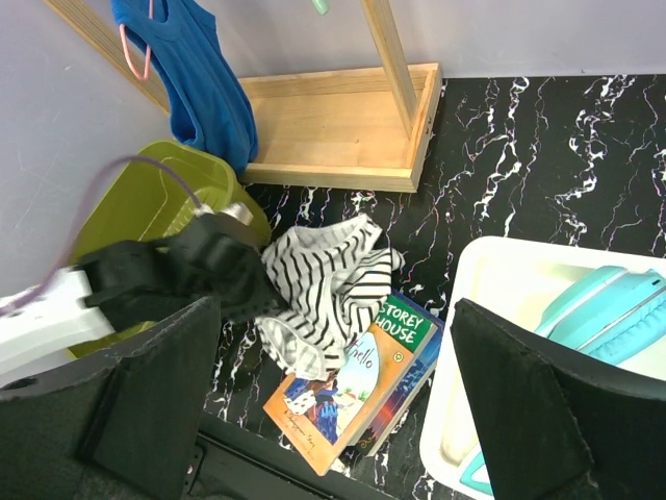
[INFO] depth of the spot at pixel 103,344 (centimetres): 67.8
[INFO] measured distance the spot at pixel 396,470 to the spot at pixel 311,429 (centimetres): 12.7
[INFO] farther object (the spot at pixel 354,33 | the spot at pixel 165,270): spot at pixel 354,33
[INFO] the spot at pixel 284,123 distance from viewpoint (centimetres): 87.3
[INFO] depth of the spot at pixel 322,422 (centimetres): 54.9
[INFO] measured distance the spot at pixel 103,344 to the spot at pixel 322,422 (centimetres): 40.1
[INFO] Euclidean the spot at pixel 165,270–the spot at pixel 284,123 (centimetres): 54.5
